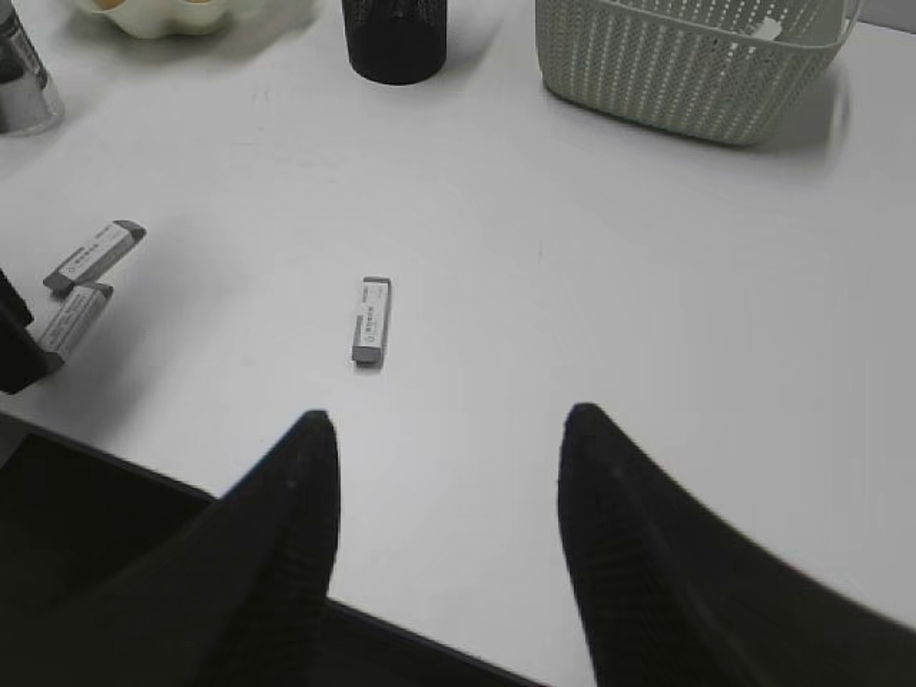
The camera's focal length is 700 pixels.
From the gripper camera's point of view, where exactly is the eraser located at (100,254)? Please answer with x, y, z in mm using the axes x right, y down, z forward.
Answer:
-203, -35, 398
